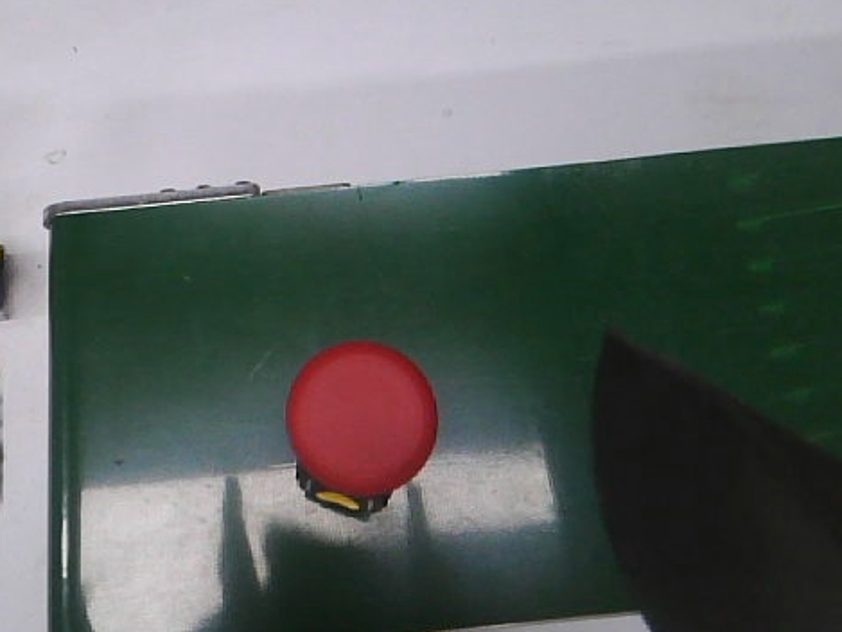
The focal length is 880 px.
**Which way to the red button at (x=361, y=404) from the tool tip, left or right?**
Aligning the TCP with the red button at (x=361, y=404) requires a shift to the right.

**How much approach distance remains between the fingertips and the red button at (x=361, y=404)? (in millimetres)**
Along where the gripper points, the separation between its tips and the red button at (x=361, y=404) is 95 mm.

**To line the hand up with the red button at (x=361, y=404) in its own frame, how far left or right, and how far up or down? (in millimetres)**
The alignment correction needed for the red button at (x=361, y=404) in gripper coordinates is 18 mm right and 53 mm down.

